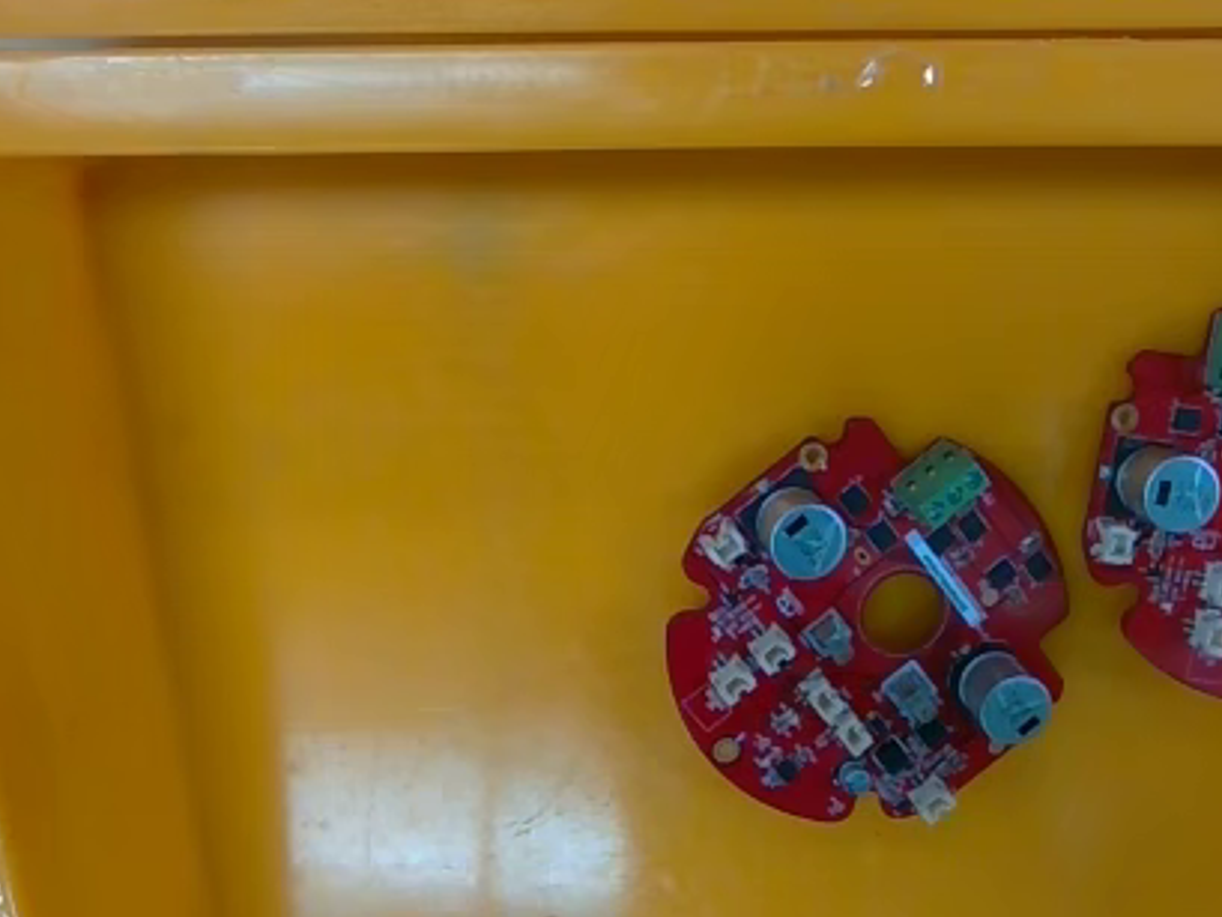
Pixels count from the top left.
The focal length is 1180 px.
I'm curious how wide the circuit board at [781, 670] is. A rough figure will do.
9cm

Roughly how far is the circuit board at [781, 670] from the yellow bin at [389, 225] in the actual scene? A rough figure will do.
13cm

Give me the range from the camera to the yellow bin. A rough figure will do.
24cm

